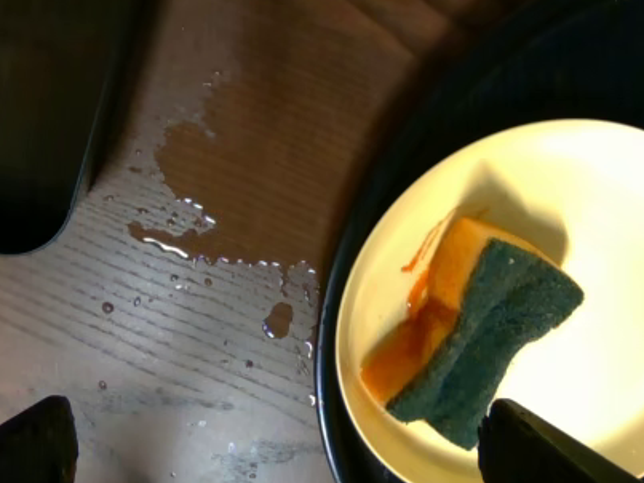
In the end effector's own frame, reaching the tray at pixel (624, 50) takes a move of 14 cm right, 5 cm up and 15 cm forward.
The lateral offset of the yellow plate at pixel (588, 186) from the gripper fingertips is 13 cm right.
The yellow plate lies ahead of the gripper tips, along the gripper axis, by 14 cm.
